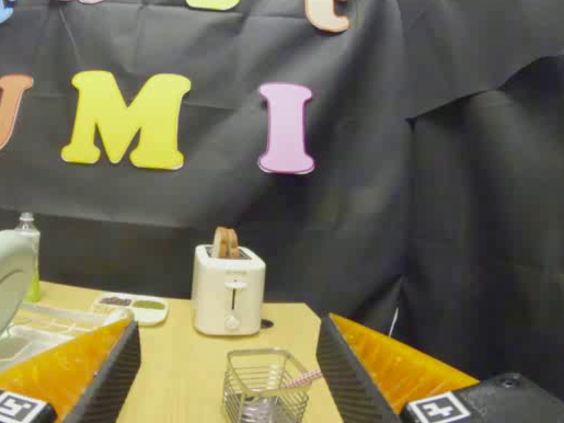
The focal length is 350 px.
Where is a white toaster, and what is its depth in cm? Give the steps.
Location: (227, 285)
Edge pixels: (192, 288), (263, 293)
Apparent span = sqrt((263 - 192)^2 + (293 - 288)^2) = 71 px
True span ≈ 12.6 cm
Depth = focal length * true span / apparent span = 350 * 12.6 / 71 = 62.1 cm
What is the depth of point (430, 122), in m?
0.882
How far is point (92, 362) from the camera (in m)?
0.103
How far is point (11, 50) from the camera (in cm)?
85.7
